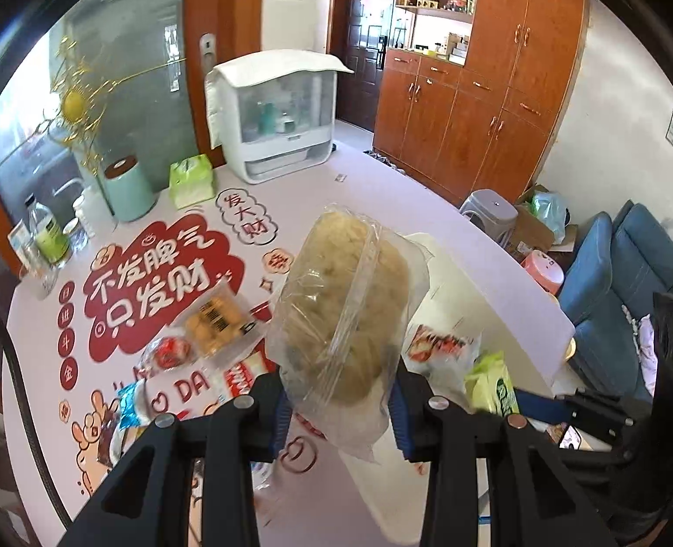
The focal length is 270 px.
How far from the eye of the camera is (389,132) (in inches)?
79.19

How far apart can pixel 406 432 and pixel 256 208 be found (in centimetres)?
51.9

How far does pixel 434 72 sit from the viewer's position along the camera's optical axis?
54.84 inches

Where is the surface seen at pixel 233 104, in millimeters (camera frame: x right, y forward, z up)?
(-196, 414, 326)

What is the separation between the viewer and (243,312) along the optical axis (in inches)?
12.73

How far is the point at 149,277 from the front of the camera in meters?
0.391

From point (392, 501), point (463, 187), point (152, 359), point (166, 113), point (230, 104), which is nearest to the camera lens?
point (392, 501)

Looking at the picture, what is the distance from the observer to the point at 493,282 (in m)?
0.439

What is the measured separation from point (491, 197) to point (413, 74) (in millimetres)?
1129

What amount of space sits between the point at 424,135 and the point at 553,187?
1.041 meters

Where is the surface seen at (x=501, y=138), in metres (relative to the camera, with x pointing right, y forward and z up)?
(1.037, 1.302, 0.863)

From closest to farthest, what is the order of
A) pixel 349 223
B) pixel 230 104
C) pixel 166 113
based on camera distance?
1. pixel 349 223
2. pixel 230 104
3. pixel 166 113

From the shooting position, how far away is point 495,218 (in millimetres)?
1167

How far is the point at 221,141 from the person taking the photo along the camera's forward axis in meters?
0.556

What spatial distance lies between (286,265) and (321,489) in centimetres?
32.9

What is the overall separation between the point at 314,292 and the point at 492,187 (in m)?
1.878

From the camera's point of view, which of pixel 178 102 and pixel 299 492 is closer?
pixel 299 492

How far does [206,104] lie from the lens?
1.537 feet

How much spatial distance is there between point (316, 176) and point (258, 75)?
28.5 cm

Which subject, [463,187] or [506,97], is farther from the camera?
[463,187]

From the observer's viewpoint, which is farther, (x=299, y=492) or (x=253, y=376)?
(x=253, y=376)

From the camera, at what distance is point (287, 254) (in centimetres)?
44.4

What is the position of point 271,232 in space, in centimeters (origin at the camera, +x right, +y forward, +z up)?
(-11.9, 47.8, 7.5)
